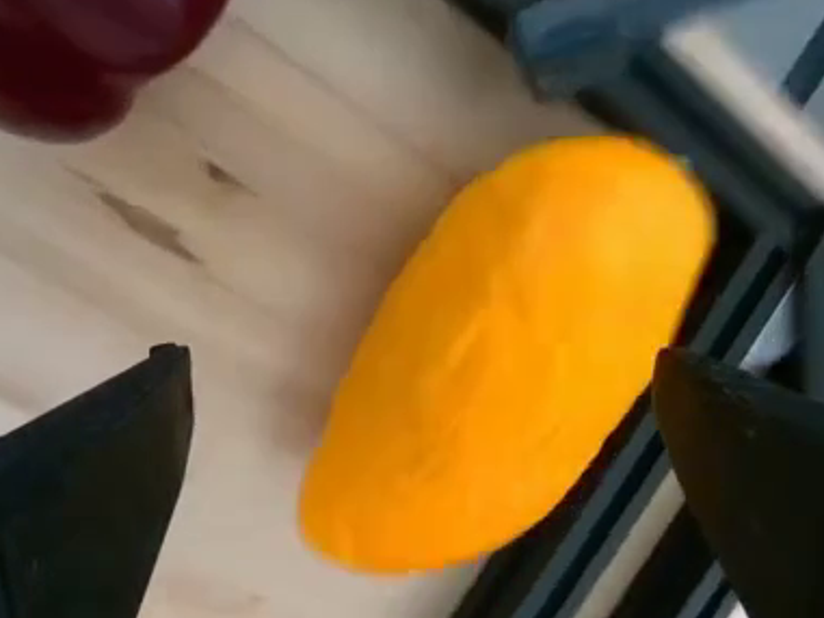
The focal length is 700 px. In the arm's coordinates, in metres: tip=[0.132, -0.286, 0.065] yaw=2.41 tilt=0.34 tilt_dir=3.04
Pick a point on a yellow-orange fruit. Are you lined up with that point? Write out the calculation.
Yellow-orange fruit: at (515, 368)
Spot straight below the gripper: (333, 283)
Offset right in the picture ~ 0.027 m
Offset up in the picture ~ -0.009 m
Picture right, in the arm's axes = (cos(yaw), sin(yaw)) = (cos(2.41), sin(2.41)) = (-0.744, 0.668)
Picture up, in the arm's axes = (-sin(yaw), cos(yaw)) = (-0.668, -0.744)
Move = offset right * picture right + offset up * picture up = 0.027 * (-0.744, 0.668) + (-0.009) * (-0.668, -0.744) = (-0.014, 0.025) m
New position = tip + move = (0.132, -0.286) + (-0.014, 0.025) = (0.118, -0.261) m
Distance to move = sqrt((-0.014)**2 + 0.025**2) = 0.029 m
Lined up (within 0.02 m)? 0.029 >= 0.02, so no
